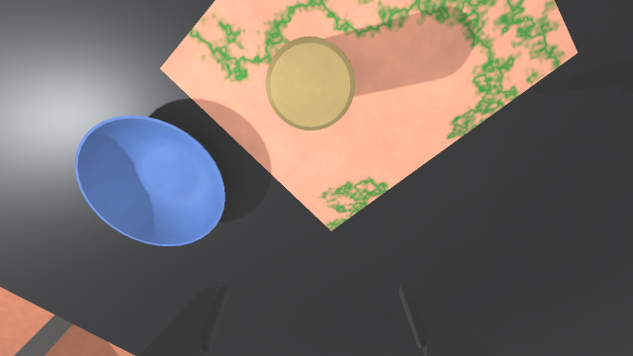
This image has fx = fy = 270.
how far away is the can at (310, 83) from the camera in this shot 19.5 centimeters.
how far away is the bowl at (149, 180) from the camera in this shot 35.9 centimeters.
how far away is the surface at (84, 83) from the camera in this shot 31.2 centimeters.
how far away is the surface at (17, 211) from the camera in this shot 38.4 centimeters.
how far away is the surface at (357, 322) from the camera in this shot 47.9 centimeters.
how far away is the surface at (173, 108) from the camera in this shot 32.3 centimeters.
